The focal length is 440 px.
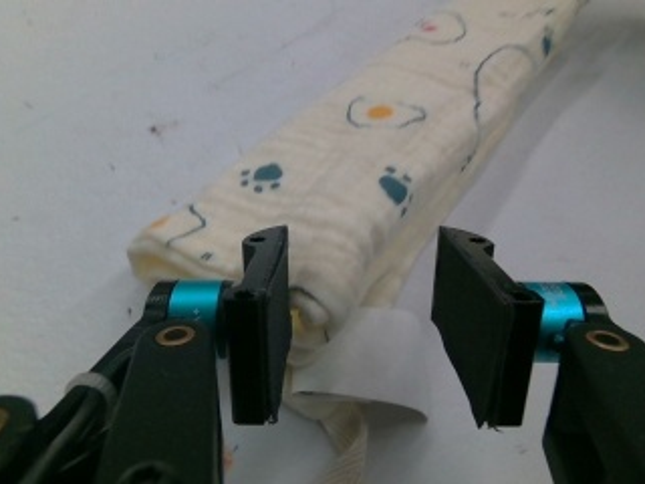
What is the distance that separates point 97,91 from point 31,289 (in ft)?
0.352

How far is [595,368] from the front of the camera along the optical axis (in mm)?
61

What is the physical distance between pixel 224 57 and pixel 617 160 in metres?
0.211

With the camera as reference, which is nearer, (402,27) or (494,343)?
(494,343)

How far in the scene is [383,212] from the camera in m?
0.143

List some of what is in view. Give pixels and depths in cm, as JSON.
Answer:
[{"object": "white tag", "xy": [367, 368], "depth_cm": 13.0}]

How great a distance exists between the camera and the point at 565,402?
0.068 m

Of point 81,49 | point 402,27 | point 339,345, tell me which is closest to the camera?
point 339,345

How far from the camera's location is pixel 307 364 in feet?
0.358

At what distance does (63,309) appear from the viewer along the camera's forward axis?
139 millimetres

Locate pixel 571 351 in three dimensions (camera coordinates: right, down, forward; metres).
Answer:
(0.037, 0.016, 0.065)

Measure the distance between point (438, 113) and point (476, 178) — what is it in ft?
0.125

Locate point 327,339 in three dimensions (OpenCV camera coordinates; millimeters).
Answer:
(1, 23, 103)

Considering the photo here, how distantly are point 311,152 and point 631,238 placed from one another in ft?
0.480

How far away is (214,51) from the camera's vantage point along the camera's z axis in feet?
0.773

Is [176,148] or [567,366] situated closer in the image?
[567,366]

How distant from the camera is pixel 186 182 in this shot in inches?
6.98

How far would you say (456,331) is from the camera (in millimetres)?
91
